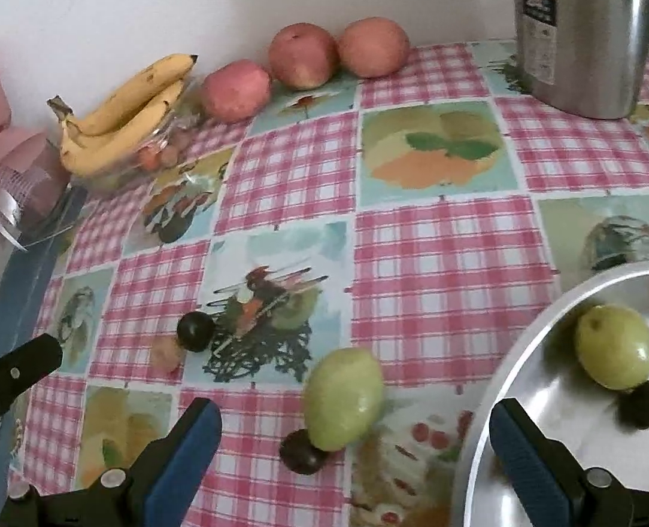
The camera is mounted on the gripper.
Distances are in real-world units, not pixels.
The spot at <617, 503> and the spot at <572, 355> sit about 12.7 cm from each other.
Comparing the spot at <311, 475> with the spot at <617, 503>, the object at greater depth is the spot at <311, 475>.
A string stretched from the spot at <272, 91> to the spot at <264, 255> would measure 25.5 cm.
